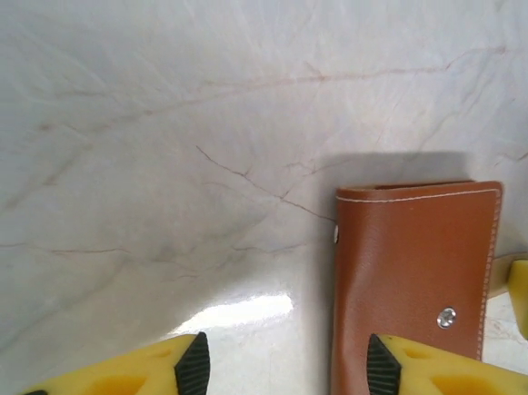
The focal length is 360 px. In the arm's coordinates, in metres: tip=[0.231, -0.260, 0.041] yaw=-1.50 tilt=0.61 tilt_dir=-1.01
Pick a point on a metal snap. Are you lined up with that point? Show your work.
Metal snap: at (446, 318)
Going straight down, the gripper lands at: (246, 317)
Offset right in the picture ≈ 0.075 m
Offset up in the picture ≈ -0.011 m
Picture right, in the arm's axes = (cos(yaw), sin(yaw)) = (cos(-1.50), sin(-1.50)) = (0.071, -0.997)
Picture up, in the arm's axes = (-sin(yaw), cos(yaw)) = (0.997, 0.071)
Move = offset right × picture right + offset up × picture up = 0.075 × (0.071, -0.997) + (-0.011) × (0.997, 0.071) = (-0.006, -0.076) m
Goal = tip + move = (0.231, -0.260) + (-0.006, -0.076) = (0.225, -0.336) m
Distance to move = √((-0.006)² + (-0.076)²) = 0.076 m
Lined up (within 0.02 m)? 0.076 ≥ 0.02, so no
